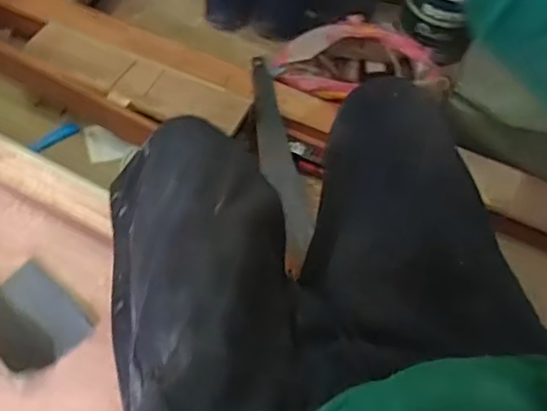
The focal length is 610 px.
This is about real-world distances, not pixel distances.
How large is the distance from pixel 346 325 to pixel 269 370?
0.085 m

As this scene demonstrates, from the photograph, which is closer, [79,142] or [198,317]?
[198,317]

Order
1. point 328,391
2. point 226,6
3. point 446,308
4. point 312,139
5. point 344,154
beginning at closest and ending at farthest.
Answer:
point 328,391 → point 446,308 → point 344,154 → point 312,139 → point 226,6

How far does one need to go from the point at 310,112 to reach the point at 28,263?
65.5 cm

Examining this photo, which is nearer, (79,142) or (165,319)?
(165,319)

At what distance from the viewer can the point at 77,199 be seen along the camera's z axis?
0.700m

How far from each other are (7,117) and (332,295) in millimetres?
934

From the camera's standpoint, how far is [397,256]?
0.569 m

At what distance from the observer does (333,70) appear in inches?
48.54

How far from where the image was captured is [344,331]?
516 millimetres

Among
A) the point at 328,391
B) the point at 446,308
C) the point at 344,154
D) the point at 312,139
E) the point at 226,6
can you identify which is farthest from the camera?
the point at 226,6

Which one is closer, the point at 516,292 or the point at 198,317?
the point at 198,317

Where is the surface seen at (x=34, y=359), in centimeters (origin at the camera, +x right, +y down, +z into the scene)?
(-25.3, 16.3, 63.9)

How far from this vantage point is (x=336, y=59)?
50.47 inches

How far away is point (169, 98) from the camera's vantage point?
3.699 feet

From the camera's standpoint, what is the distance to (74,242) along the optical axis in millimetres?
709

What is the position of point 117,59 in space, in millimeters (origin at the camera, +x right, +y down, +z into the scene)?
(-302, -283, 1184)

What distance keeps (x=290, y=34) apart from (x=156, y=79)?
0.358 metres

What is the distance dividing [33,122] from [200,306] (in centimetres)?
90.4

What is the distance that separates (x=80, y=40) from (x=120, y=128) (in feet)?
0.615

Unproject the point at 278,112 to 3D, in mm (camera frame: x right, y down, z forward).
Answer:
(9, -181, 1185)

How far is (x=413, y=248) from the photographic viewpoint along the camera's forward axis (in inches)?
22.53

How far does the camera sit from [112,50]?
118.6 centimetres
